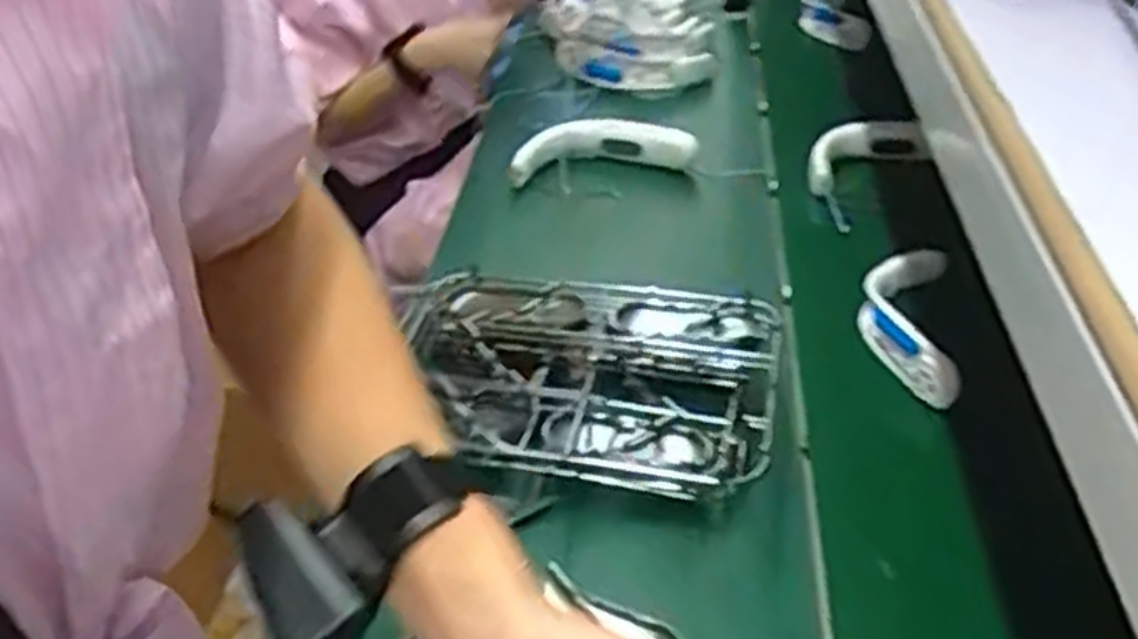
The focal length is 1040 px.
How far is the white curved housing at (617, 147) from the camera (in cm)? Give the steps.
Edge pixels: (510, 161), (698, 141)
Actual size ~ 24.7 cm
Size in pixels = sqrt((698 - 510)**2 + (161 - 141)**2) = 189 px
Depth = focal length * actual size / size in pixels = 1040 * 24.7 / 189 = 135.9 cm
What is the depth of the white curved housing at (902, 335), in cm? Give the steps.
Edge pixels: (918, 249), (936, 409)
Actual size ~ 15.9 cm
Size in pixels = sqrt((936 - 918)**2 + (409 - 249)**2) = 161 px
Depth = focal length * actual size / size in pixels = 1040 * 15.9 / 161 = 102.7 cm
